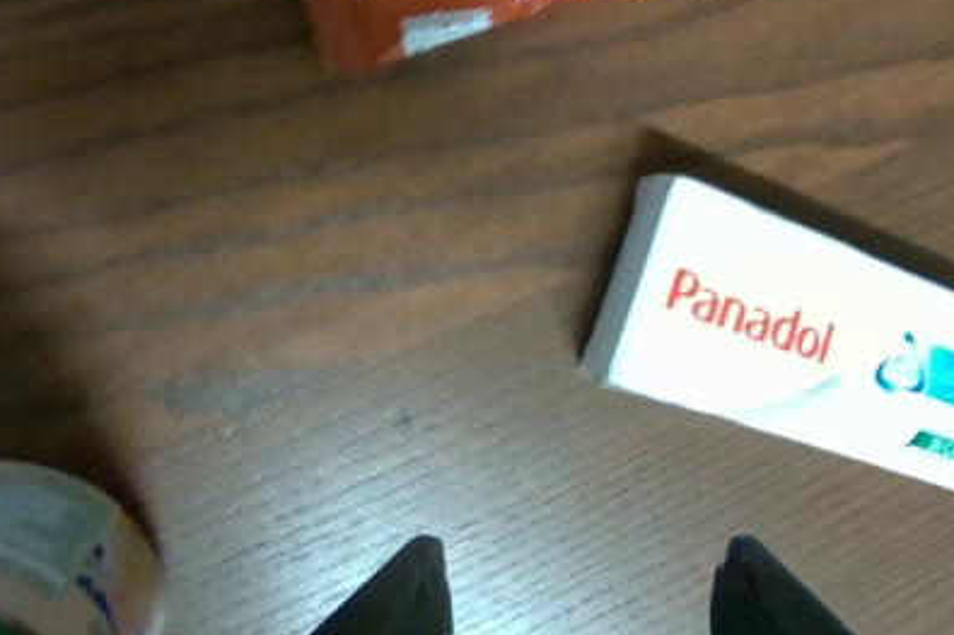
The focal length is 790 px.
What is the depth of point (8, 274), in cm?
15.8
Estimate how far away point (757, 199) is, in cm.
21.1
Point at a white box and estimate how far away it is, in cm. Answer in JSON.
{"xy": [776, 334], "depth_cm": 18.9}
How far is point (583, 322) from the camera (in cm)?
19.9
